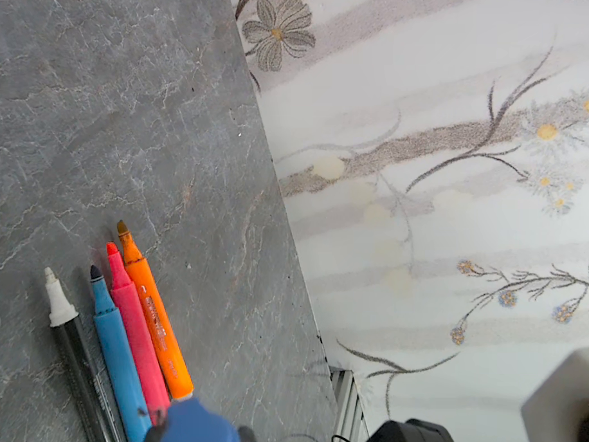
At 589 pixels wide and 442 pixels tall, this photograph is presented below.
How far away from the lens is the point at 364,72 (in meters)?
0.626

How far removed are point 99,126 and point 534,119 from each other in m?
0.538

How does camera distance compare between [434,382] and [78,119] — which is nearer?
[78,119]

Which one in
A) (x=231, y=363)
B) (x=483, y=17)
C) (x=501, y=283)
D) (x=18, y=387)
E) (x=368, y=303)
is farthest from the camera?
(x=368, y=303)

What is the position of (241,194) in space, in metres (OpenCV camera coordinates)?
(-0.060, -0.027, 0.464)

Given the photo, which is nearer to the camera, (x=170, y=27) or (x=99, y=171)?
(x=99, y=171)

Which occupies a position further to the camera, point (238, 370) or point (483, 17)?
point (483, 17)

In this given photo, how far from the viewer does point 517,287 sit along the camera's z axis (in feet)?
2.178

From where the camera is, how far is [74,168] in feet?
0.760

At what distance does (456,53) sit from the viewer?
1.967 feet

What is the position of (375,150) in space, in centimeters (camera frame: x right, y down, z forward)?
(10.6, -9.5, 65.1)

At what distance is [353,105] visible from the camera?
64.1 cm

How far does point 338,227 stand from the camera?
27.23 inches

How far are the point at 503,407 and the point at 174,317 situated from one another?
0.581m

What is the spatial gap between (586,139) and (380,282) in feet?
0.970

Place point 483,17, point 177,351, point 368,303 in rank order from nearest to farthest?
point 177,351, point 483,17, point 368,303

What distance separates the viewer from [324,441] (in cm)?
57.2

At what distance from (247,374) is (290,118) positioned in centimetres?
38.2

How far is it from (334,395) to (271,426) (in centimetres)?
23.5

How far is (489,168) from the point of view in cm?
62.9

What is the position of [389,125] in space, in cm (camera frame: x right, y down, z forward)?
(12.3, -12.6, 63.8)

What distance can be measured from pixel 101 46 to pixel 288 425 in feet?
1.293

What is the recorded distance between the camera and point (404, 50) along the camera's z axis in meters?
0.610
